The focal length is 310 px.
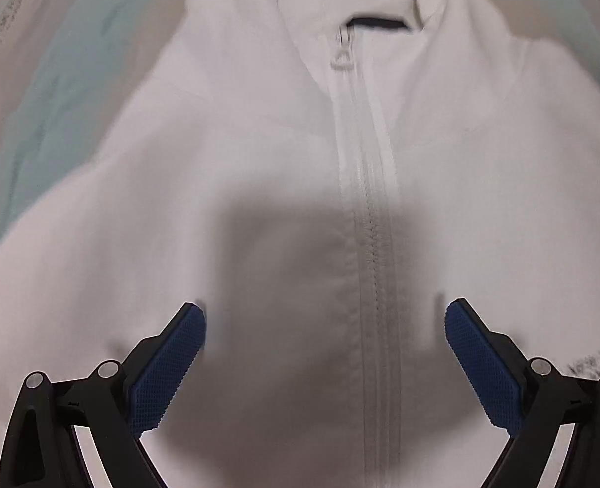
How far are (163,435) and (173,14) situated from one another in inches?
9.96

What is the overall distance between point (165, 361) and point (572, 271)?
0.557 ft

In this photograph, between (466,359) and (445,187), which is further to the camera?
(445,187)

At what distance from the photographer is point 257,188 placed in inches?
4.57

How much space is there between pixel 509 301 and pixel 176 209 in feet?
0.46

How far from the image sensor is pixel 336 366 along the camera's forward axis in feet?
0.34

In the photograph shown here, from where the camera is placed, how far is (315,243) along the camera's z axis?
0.376 ft

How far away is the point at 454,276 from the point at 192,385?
111 mm

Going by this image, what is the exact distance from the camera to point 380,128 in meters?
0.13

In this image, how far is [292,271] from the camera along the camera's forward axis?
0.11 m

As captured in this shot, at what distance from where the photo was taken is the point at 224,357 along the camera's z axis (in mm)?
106

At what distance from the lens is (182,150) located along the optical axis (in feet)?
0.39

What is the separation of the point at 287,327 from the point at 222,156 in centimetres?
7.1

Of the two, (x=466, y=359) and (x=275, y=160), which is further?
(x=275, y=160)

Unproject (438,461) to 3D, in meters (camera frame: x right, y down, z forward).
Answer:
(0.054, 0.092, 0.094)

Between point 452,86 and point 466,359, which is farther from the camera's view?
point 452,86

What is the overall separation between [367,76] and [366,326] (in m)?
0.12

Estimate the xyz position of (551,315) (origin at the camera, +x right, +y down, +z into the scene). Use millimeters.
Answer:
(110, 34, 99)

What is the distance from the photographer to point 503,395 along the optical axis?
0.06 meters

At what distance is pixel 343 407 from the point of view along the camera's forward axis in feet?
0.33

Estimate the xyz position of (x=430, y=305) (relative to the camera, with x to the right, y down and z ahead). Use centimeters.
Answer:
(5.0, 2.4, 10.9)
